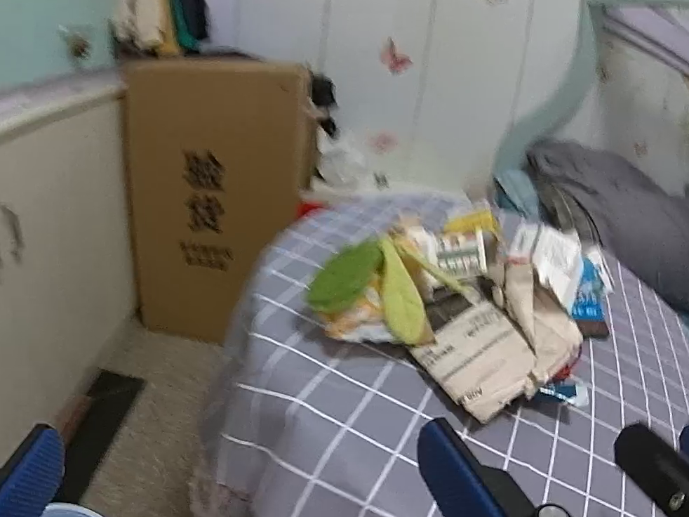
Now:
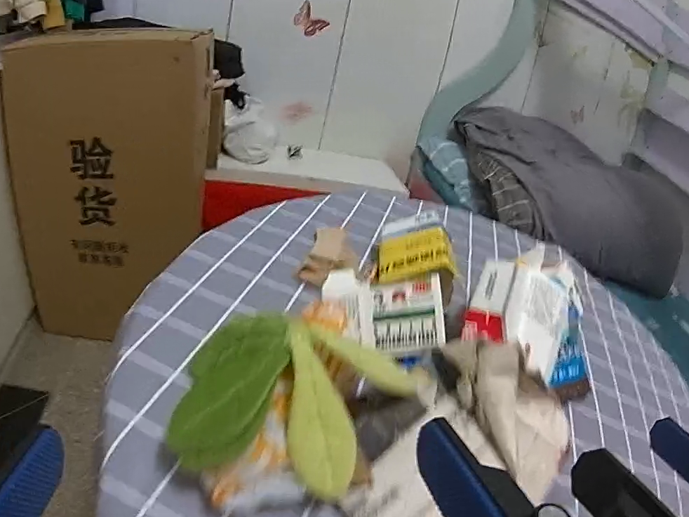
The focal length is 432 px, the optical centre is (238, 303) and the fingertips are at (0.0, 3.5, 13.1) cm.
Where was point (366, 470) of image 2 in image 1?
[431, 335]
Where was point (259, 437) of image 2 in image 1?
[363, 299]
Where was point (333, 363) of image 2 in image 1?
[410, 265]
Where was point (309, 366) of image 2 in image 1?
[395, 261]
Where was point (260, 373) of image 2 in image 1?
[364, 263]
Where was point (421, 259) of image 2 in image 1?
[472, 226]
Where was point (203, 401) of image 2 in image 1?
[326, 276]
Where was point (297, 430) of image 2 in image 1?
[387, 297]
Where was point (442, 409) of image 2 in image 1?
[482, 306]
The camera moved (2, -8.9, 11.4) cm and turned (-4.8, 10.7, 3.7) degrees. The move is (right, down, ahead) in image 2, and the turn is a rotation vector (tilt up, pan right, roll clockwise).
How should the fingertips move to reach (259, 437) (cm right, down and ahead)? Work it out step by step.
Match in image 1: (363, 299)
Lens distortion: small
Without the rotation = (363, 299) rotated by (4.8, -10.7, -3.7) degrees = (278, 258)
Disparity in y = 258 − 437 = -179 px
Pixels from centre = 258 − 303 = -45 px
Depth = (focal length × move down − pixels from centre × move ahead) / disparity = (432 × (-8.9) − (-45) × 11.4) / (-179) = (-3844.8 − (-513)) / (-179) = -3331.8 / (-179) = 18.6 cm
Right of the camera ≈ 1.0 cm
Down from the camera ≈ 6.0 cm
Offset = (right, down, depth) − fingertips = (1.0, 6.0, 18.6) − (0.0, 3.5, 13.1) = (1.0, 2.5, 5.5) cm
Between the fingers? no
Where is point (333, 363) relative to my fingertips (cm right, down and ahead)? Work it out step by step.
Match in image 1: (410, 265)
Lens distortion: small
Without the rotation = (410, 265) rotated by (4.8, -10.7, -3.7) degrees = (320, 223)
Disparity in y = 223 − 363 = -140 px
Pixels from centre = 223 − 303 = -80 px
Depth = (focal length × move down − pixels from centre × move ahead) / disparity = (432 × (-8.9) − (-80) × 11.4) / (-140) = (-3844.8 − (-912)) / (-140) = -2932.8 / (-140) = 20.9 cm
Right of the camera = (x − centre x) × depth / focal length = (333 − 238) × 20.9 / 432 = 4.6 cm
Down from the camera = (y − centre y) × depth / focal length = (363 − 303) × 20.9 / 432 = 2.9 cm
Offset = (right, down, depth) − fingertips = (4.6, 2.9, 20.9) − (0.0, 3.5, 13.1) = (4.6, -0.6, 7.8) cm
Between the fingers? no
